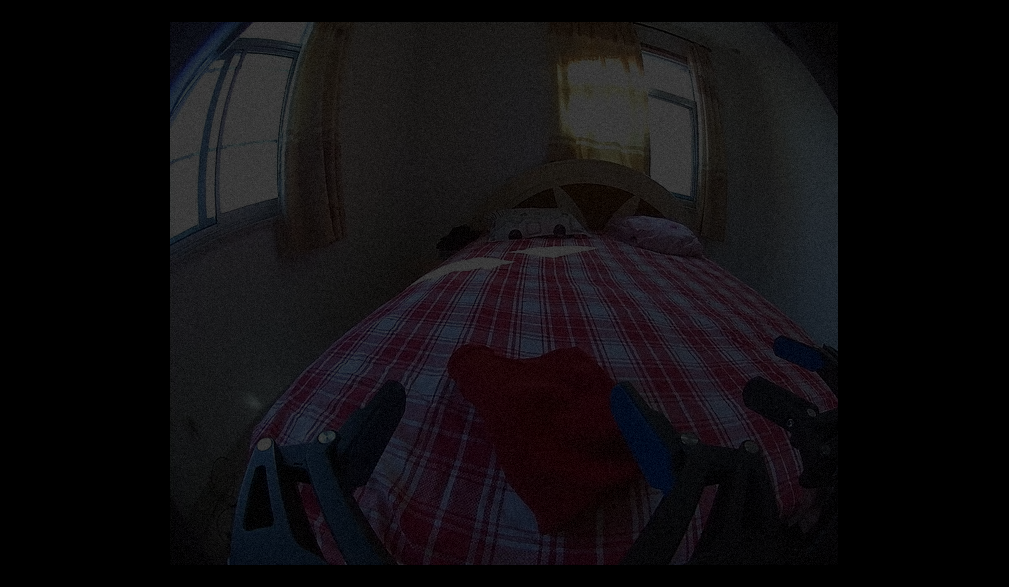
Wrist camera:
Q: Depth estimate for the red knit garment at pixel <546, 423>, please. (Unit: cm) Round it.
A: 26 centimeters
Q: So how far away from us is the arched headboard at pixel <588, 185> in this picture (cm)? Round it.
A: 159 centimeters
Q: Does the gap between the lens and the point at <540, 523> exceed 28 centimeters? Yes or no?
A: no
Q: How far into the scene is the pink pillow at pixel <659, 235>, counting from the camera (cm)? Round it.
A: 123 centimeters
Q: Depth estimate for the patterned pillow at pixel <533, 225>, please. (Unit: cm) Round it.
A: 135 centimeters
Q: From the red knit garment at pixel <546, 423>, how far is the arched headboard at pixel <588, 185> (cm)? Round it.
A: 174 centimeters
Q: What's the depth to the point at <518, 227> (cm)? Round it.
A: 134 centimeters
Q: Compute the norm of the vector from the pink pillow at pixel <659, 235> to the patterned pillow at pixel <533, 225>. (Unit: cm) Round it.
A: 73 centimeters
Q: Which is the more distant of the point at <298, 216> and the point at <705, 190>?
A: the point at <705, 190>
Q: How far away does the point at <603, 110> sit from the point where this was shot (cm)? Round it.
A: 133 centimeters
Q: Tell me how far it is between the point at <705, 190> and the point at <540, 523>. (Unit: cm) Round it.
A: 214 centimeters
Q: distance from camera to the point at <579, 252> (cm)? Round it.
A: 110 centimeters
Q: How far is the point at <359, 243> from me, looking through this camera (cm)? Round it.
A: 133 centimeters
